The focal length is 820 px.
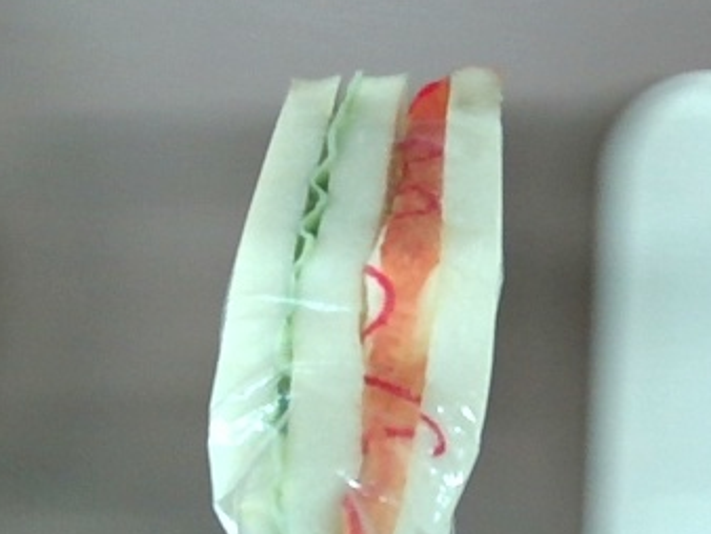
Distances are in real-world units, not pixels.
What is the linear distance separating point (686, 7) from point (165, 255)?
20.1 cm

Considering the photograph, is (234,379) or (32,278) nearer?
(234,379)

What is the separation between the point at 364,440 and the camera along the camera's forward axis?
12.2 cm

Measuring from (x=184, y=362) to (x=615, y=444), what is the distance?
0.17 m

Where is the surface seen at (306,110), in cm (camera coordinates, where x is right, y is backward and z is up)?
(-1.0, -16.5, 3.1)

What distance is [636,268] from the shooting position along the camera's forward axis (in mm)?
294

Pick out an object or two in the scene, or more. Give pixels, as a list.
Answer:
- clear-wrapped sandwich (356, 383)

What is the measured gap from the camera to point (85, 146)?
0.29 m

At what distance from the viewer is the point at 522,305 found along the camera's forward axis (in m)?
0.30

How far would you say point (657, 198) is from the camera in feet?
0.94

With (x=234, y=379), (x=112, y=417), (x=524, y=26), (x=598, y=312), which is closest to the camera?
(x=234, y=379)

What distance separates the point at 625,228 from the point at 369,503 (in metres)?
0.20

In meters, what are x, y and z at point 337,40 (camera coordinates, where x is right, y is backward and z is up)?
(-0.006, -0.277, 0.076)

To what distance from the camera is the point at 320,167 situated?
0.15 m

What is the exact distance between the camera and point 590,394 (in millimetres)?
311

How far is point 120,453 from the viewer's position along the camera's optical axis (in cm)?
32.6

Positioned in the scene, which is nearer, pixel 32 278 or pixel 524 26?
pixel 524 26

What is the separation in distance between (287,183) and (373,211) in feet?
0.06
